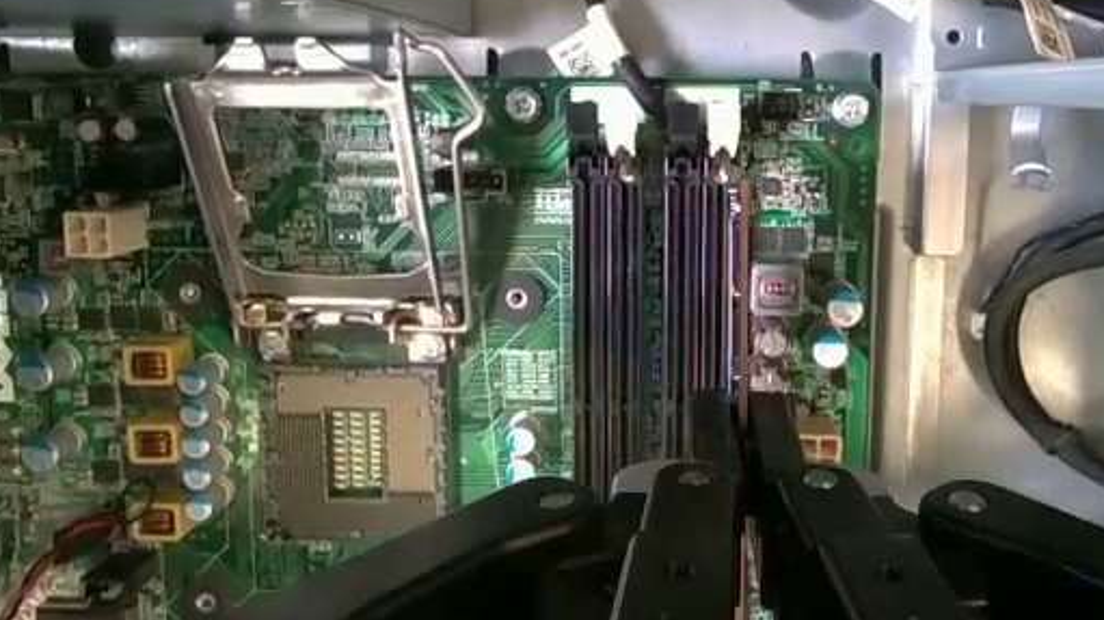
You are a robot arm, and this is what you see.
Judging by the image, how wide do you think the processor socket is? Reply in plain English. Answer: Something like 4.1 cm.
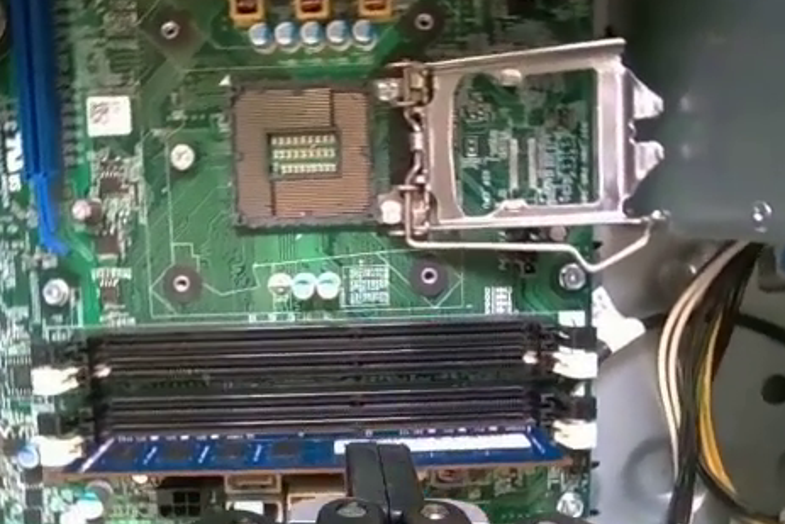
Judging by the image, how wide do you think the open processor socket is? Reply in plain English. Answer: Something like 3.9 cm.
